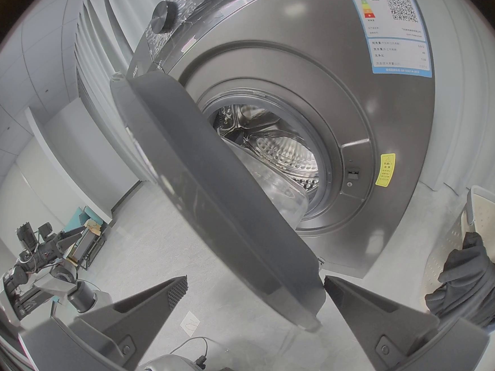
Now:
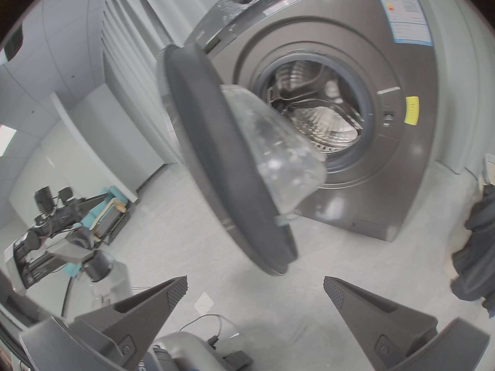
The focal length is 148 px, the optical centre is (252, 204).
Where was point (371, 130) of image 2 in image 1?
[330, 189]
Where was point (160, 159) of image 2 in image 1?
[134, 176]
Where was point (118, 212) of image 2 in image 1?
[93, 235]
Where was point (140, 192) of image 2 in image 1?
[115, 212]
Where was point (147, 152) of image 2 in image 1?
[121, 169]
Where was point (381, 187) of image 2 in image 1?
[344, 239]
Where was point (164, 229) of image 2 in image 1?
[138, 257]
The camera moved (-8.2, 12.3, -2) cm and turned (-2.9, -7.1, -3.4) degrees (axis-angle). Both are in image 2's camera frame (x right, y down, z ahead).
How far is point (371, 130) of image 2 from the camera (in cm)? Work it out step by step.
Match in image 1: (330, 189)
Lens distortion: too large to triangulate
Estimated depth ≈ 23.1 cm
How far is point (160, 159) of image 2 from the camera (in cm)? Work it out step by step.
Match in image 1: (134, 176)
Lens distortion: too large to triangulate
Estimated depth ≈ 285.6 cm
